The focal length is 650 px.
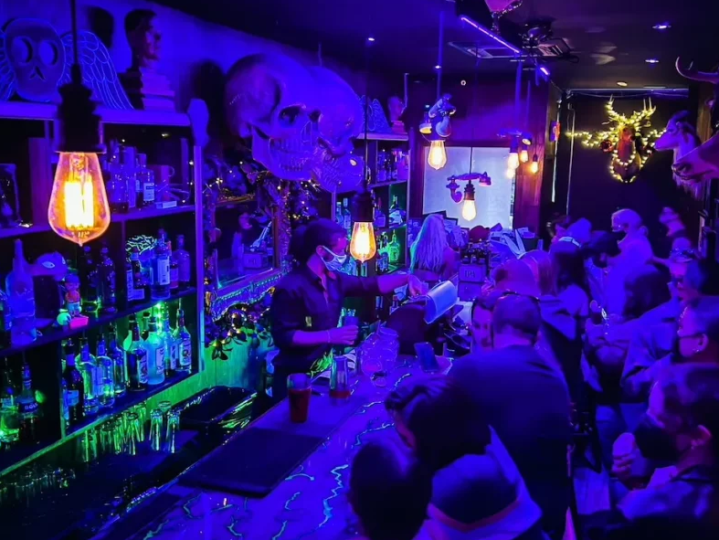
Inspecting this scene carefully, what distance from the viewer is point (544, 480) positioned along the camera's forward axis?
2.25 meters

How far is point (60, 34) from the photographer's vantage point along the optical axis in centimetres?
302

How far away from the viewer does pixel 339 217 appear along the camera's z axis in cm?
582

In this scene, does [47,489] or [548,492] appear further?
[47,489]

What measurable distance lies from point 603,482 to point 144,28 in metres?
3.95

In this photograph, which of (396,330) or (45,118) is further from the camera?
(396,330)

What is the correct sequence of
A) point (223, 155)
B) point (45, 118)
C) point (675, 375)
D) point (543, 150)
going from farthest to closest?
point (543, 150), point (223, 155), point (45, 118), point (675, 375)

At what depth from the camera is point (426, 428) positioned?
1713 mm

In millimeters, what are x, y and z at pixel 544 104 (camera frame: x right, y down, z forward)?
(2428, -2174, 8364)

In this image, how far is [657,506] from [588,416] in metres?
2.59

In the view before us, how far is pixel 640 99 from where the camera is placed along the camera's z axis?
36.2 ft

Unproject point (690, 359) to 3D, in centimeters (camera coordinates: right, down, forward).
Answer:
(152, 41, 290)

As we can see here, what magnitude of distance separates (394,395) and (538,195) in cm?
771

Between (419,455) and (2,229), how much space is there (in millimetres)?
1799

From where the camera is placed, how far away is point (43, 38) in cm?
272

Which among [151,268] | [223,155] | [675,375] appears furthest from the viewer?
[223,155]

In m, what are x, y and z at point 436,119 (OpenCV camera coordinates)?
(0.70, -1.36, 5.81)

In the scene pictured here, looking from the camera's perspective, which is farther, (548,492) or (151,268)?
(151,268)

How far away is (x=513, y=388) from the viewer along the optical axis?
7.31ft

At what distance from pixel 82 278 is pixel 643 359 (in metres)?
3.09

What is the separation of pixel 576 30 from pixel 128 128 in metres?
3.11

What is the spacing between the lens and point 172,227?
3.69m

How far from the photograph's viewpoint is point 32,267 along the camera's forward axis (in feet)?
9.08
